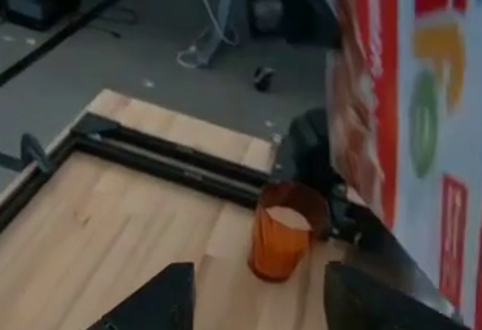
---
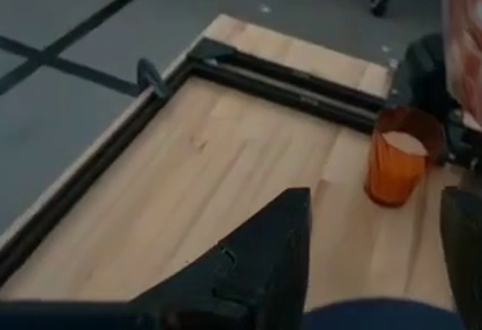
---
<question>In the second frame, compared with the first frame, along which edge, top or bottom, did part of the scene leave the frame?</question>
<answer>Top</answer>
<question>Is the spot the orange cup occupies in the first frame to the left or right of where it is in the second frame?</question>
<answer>Left</answer>
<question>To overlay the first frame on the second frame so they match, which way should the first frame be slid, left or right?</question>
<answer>Right</answer>
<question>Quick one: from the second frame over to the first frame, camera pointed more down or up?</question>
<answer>Up</answer>
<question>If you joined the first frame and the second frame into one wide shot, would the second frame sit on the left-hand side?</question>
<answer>Yes</answer>
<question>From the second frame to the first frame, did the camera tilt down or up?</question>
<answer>Up</answer>
